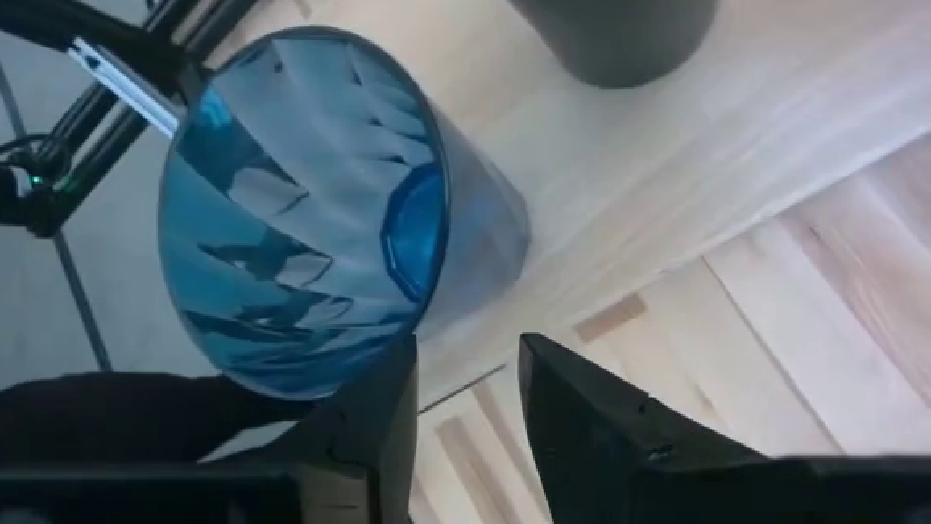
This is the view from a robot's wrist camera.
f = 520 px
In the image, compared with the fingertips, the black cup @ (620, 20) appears higher.
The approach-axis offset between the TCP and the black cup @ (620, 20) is 5.8 centimetres.
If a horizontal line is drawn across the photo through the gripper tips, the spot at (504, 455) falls below it.
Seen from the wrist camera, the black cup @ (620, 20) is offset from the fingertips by 4.5 centimetres right.
